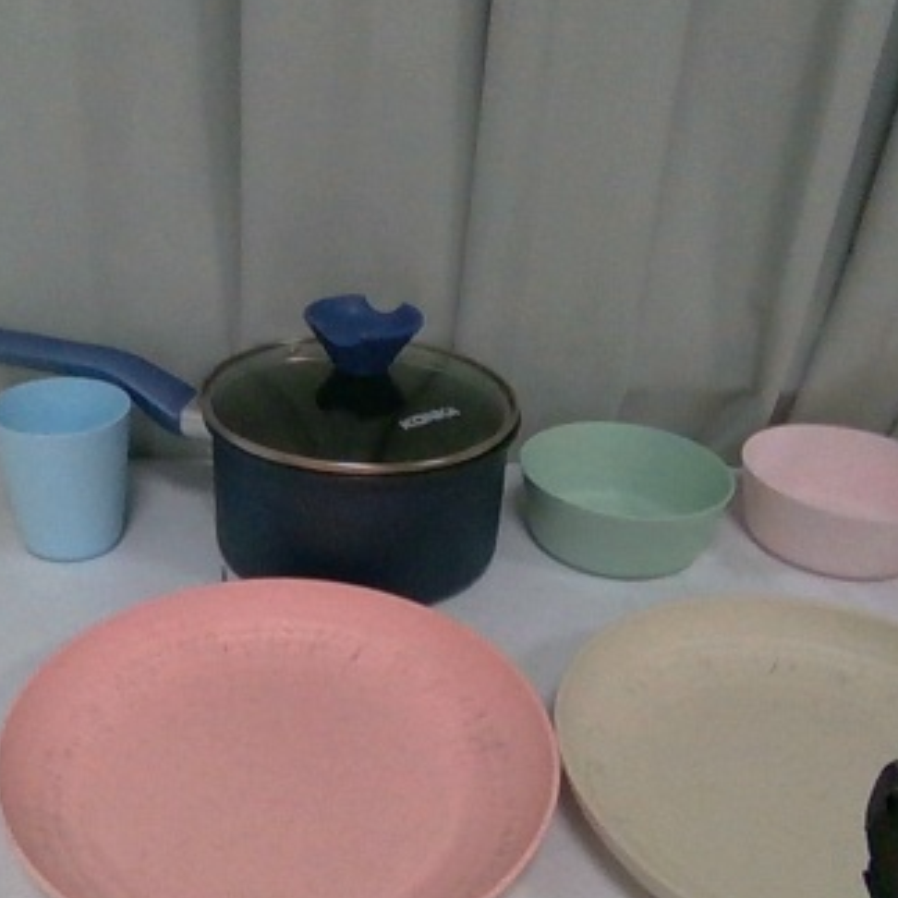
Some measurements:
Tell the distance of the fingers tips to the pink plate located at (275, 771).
14.8 inches

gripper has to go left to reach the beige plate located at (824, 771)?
No

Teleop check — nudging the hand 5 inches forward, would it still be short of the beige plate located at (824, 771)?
Yes

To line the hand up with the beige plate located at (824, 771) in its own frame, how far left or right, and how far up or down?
Right 8.6 inches and down 9.9 inches

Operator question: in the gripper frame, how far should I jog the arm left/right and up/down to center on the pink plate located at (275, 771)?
Left 0.6 inches and down 9.9 inches

